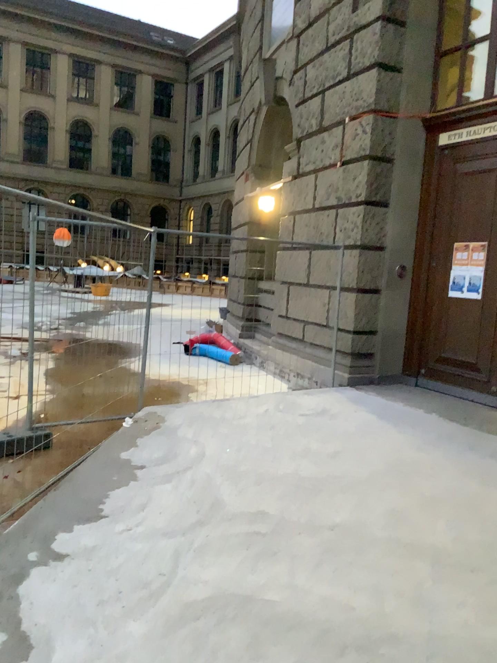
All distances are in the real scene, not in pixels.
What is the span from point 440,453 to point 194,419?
205 cm

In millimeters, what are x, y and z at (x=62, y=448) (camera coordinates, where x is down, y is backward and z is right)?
(889, -3951, -1332)

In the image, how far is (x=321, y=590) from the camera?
2.48m

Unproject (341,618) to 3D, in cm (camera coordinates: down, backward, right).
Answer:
(124, -231, 39)

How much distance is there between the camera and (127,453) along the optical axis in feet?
13.1

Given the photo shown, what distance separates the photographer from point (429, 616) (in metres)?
2.36

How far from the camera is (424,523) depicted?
3.17 meters

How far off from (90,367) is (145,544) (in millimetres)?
1663

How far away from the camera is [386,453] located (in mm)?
4219

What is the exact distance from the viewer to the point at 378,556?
2789mm

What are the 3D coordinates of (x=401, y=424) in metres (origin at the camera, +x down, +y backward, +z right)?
(0.89, -4.88, 1.36)

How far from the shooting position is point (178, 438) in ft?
14.3

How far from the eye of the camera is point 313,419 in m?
4.98

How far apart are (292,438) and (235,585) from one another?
6.77 ft

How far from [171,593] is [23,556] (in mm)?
771

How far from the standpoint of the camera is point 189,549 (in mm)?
2768

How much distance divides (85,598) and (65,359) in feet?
5.83
